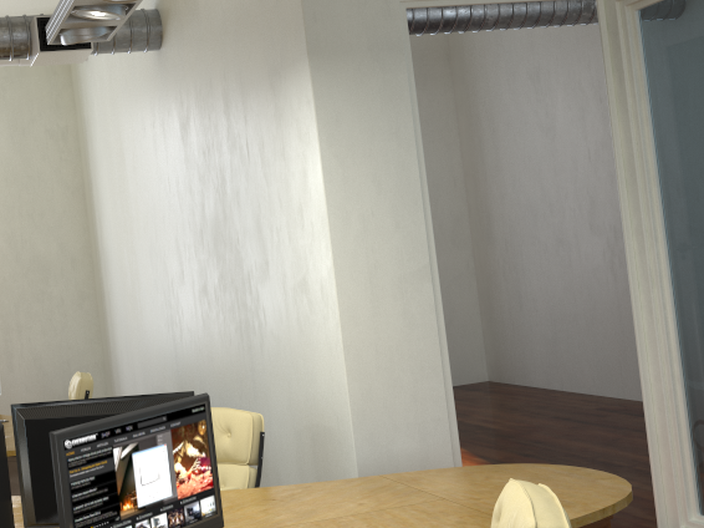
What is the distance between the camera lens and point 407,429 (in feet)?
19.0

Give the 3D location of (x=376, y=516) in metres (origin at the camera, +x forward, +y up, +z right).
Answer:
(4.31, -0.97, 0.08)

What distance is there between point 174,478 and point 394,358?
208 cm

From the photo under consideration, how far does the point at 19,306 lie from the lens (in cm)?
1166

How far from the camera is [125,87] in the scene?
958 centimetres

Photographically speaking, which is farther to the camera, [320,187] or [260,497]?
[320,187]

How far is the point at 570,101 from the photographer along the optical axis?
11730mm

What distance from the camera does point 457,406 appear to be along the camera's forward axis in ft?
39.4

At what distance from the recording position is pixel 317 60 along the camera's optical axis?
18.6 ft

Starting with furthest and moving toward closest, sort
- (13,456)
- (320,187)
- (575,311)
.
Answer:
1. (575,311)
2. (13,456)
3. (320,187)

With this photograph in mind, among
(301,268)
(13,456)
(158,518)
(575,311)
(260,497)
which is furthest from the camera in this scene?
(575,311)

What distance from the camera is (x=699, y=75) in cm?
588

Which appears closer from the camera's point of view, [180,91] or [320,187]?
[320,187]

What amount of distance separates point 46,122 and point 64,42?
7285 millimetres

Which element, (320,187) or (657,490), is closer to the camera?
(320,187)

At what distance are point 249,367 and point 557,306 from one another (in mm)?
5958

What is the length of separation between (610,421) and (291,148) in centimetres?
539

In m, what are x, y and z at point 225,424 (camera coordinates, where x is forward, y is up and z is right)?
(5.68, -0.83, -0.65)

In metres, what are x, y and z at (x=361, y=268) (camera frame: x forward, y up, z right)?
(5.72, -0.02, 0.04)

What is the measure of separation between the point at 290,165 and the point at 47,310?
656 centimetres

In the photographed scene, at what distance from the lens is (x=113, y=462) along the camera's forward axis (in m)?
3.64

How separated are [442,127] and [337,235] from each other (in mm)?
8304

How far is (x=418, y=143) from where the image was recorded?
5.88 metres
